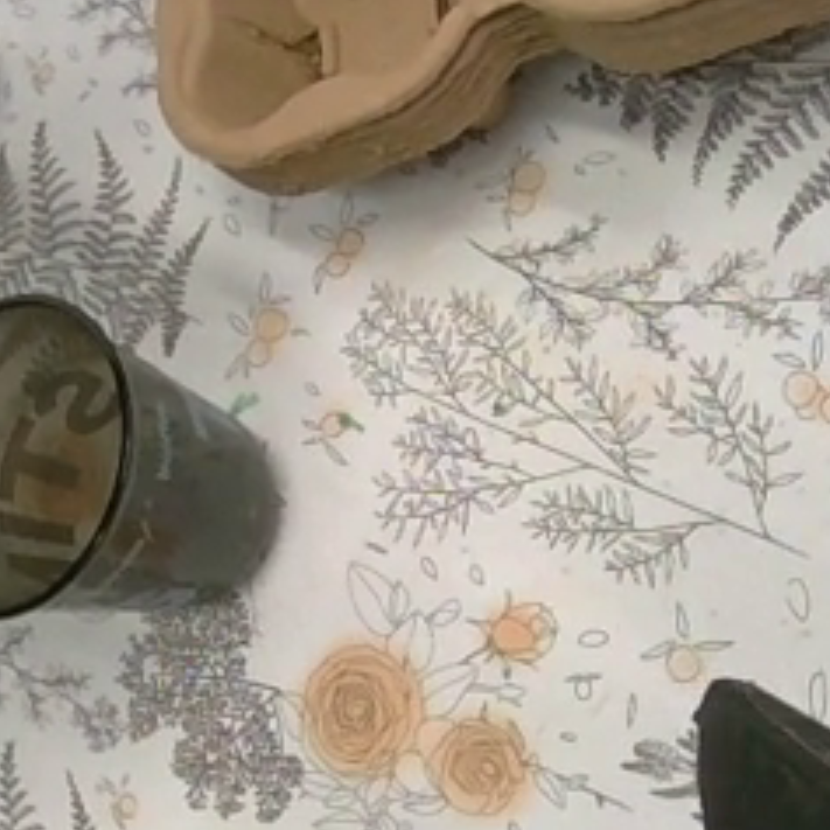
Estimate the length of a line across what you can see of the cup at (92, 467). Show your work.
True size: about 7.5 cm
Edges: (92, 323), (92, 607)
Size in the image = 607 - 323 = 284 px
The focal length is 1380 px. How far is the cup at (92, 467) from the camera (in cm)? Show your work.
Distance from the camera = focal length * true size / size in the image = 1380 * 7.5 / 284 = 36.4 cm
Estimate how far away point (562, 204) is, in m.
0.398
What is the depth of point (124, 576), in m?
0.373
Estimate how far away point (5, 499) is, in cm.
40.7
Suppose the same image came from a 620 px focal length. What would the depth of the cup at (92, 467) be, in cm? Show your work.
Distance from the camera = focal length * true size / size in the image = 620 * 7.5 / 284 = 16.4 cm
